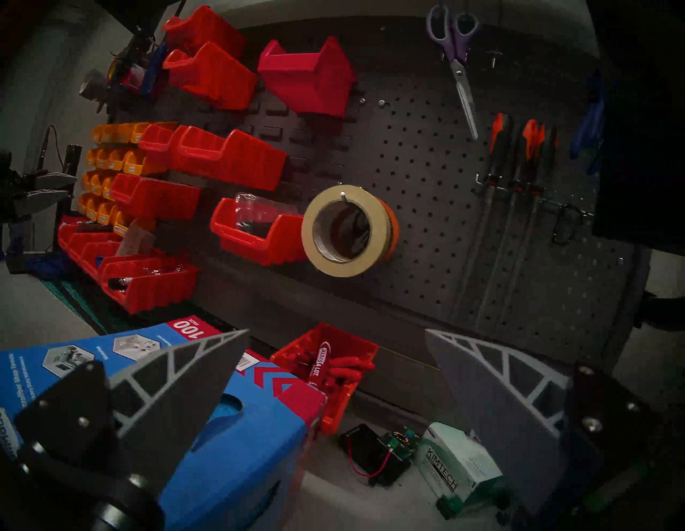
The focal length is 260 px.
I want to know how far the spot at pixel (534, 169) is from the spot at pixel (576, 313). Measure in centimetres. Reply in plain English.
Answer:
Just about 21.6 cm.
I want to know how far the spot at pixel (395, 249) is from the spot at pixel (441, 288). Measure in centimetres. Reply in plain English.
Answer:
Just about 9.4 cm.
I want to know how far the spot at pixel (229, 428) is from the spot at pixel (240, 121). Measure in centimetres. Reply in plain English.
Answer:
Just about 56.6 cm.
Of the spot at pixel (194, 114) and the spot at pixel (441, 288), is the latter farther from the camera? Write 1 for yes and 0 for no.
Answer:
0
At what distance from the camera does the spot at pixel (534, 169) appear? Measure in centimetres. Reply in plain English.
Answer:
32.0 cm or so.
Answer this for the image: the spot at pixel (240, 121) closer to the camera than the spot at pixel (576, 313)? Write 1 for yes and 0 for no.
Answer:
0
